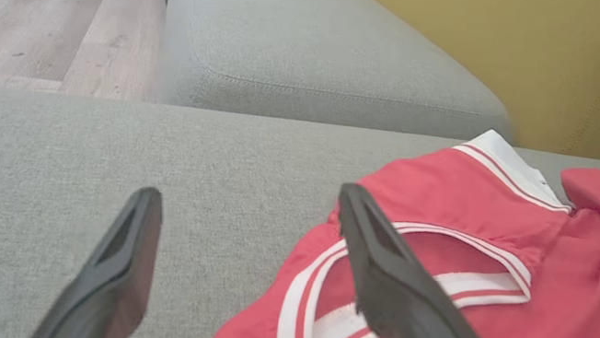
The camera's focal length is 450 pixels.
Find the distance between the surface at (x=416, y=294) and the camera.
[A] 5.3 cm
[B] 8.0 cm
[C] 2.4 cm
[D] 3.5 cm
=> B
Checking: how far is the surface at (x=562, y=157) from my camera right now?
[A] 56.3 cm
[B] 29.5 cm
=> A
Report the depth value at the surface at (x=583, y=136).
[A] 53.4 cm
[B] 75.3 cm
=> B
